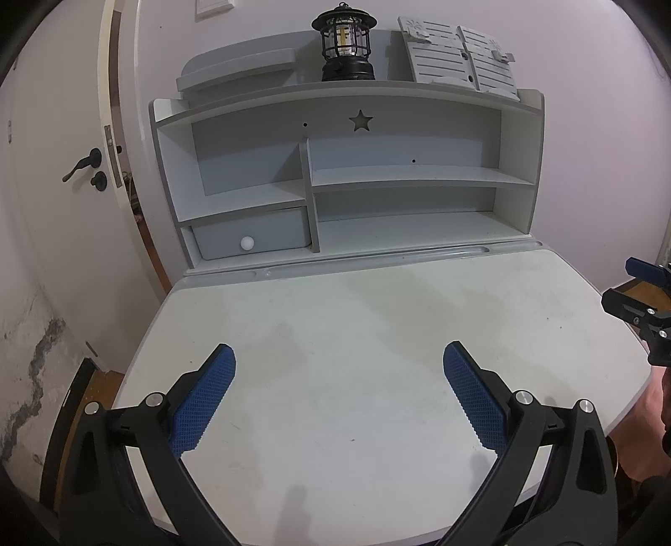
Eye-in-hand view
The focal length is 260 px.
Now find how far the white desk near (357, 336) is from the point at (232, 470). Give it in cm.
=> Best guess: 20 cm.
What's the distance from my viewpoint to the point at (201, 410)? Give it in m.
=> It's 0.07 m away.
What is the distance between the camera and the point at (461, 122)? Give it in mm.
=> Close to 459 mm.
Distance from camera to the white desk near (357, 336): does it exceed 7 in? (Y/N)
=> Y
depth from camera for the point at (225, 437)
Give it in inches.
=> Roughly 8 in.
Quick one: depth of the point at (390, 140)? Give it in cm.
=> I'd say 48 cm.
